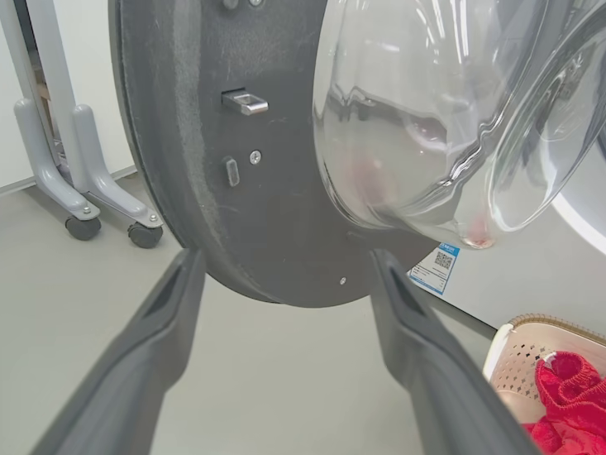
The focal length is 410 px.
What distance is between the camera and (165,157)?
17.0 centimetres

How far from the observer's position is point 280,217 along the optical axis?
228mm

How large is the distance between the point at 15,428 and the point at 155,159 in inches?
19.94

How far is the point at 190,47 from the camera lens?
0.143 m

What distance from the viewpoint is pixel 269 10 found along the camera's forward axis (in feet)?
0.507

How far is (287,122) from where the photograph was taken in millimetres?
193

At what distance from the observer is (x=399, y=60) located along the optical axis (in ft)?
0.618

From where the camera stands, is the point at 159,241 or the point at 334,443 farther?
the point at 159,241

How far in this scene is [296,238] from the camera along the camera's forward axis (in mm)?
249

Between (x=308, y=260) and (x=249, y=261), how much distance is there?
0.179 feet

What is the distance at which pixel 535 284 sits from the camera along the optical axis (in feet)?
1.856

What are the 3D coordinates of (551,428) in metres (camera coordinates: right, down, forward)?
(0.286, 0.232, 0.482)

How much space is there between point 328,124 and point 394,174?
4.8cm

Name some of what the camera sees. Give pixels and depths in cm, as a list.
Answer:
- wheeled stand (35, 144): 77.3 cm

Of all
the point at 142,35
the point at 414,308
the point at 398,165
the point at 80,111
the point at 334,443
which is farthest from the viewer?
the point at 80,111

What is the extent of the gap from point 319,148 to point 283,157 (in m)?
0.026

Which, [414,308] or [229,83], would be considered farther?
[229,83]

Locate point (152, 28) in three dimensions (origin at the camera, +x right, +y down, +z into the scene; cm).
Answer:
(-5.5, -7.2, 14.0)
